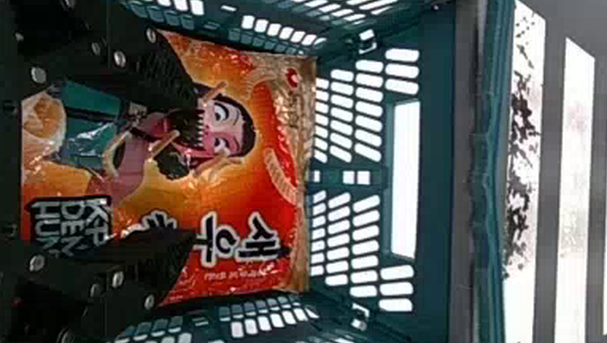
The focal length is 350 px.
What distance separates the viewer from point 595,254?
8.805 ft

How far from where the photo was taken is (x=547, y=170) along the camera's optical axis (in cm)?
221.0

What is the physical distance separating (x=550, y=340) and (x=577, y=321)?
46.3 cm

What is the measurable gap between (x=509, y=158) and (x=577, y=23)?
4.739ft

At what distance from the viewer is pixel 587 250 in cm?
260.1

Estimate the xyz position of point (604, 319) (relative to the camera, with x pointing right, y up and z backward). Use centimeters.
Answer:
(251.0, -124.1, -280.9)

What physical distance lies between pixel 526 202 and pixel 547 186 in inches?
11.69

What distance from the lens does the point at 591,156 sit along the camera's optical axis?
8.682ft

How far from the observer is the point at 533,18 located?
2097mm

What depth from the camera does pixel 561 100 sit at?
232.5 centimetres

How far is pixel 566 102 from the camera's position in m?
2.368

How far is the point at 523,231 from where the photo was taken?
2.038 metres

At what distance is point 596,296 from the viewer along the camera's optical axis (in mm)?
2716

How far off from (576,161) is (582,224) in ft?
1.638

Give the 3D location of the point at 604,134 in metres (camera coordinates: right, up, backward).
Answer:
(2.509, 0.311, -2.789)

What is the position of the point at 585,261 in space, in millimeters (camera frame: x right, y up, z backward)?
(2160, -689, -2575)
